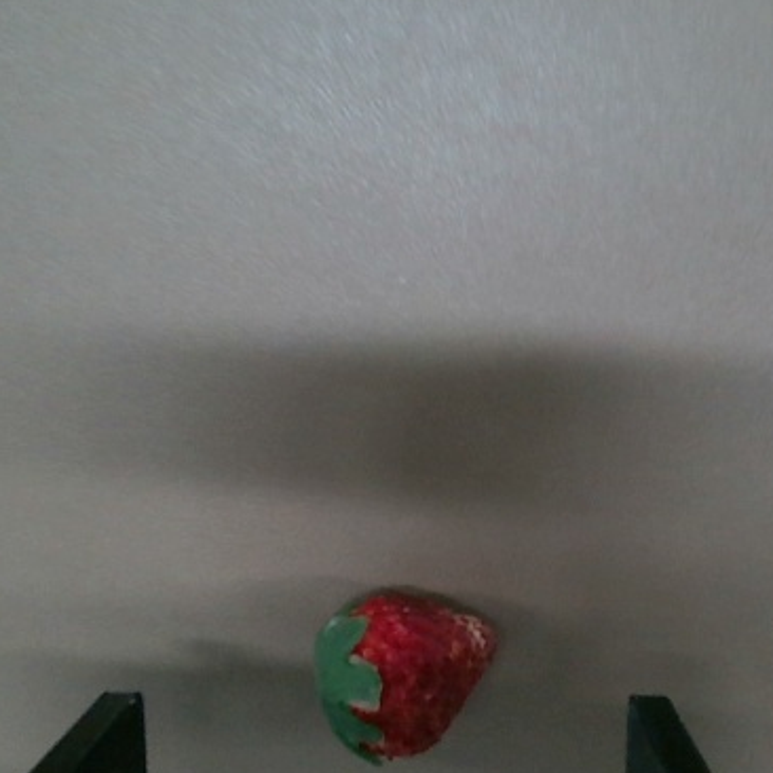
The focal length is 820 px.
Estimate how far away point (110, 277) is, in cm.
16.3
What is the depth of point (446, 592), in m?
0.173
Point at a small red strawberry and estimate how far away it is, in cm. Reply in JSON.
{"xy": [402, 657], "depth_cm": 15.4}
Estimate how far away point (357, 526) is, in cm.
17.1
